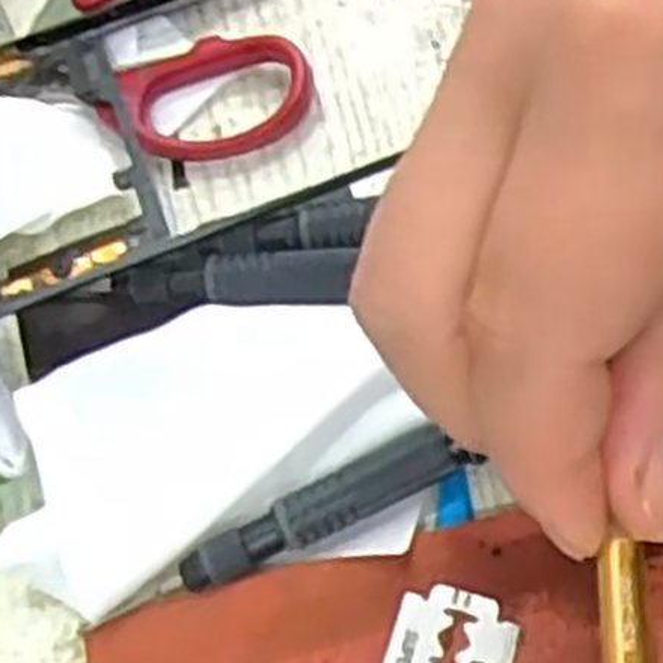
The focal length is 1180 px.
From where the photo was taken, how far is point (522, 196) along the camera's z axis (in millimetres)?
166

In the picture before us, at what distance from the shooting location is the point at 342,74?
0.980ft

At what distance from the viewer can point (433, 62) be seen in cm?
29.5

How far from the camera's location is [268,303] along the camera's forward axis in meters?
0.274

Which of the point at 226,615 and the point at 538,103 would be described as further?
the point at 226,615

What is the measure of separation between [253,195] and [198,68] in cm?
3.6

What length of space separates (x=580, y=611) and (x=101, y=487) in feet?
0.359

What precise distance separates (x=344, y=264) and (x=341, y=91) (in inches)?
2.06

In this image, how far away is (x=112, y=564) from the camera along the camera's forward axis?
0.837 feet

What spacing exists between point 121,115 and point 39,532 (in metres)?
0.103

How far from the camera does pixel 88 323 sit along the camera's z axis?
0.306 metres

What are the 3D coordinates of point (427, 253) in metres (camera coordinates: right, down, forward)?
(0.015, -0.012, 0.181)

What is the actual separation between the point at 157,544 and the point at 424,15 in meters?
0.146

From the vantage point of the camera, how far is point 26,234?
296 millimetres

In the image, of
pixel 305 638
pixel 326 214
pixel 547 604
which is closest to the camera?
pixel 547 604

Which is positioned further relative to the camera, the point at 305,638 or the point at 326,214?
the point at 326,214

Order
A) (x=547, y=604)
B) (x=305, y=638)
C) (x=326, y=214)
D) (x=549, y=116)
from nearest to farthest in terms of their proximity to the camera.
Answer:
(x=549, y=116) → (x=547, y=604) → (x=305, y=638) → (x=326, y=214)

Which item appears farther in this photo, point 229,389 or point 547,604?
point 229,389

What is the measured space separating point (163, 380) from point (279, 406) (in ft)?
0.089

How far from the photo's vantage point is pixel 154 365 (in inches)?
10.68

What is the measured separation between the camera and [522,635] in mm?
209

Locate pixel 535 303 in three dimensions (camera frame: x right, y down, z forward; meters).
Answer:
(0.029, -0.004, 0.164)

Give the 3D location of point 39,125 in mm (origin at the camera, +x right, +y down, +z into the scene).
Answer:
(-72, -51, 302)
